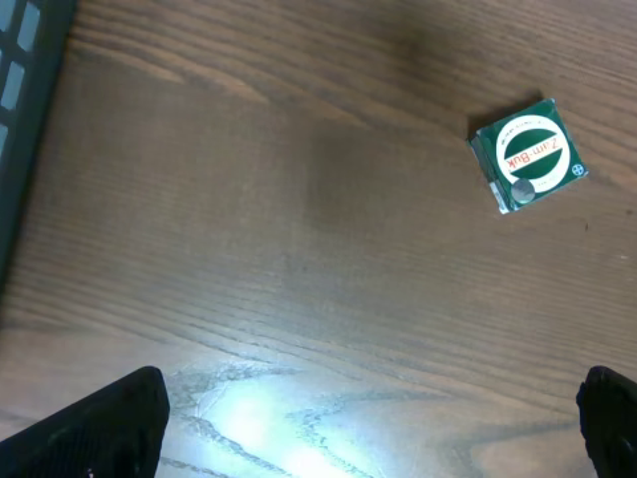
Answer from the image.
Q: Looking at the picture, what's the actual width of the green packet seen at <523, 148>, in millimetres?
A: 65 mm.
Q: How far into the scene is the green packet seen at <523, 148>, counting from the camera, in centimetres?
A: 30.6 cm.
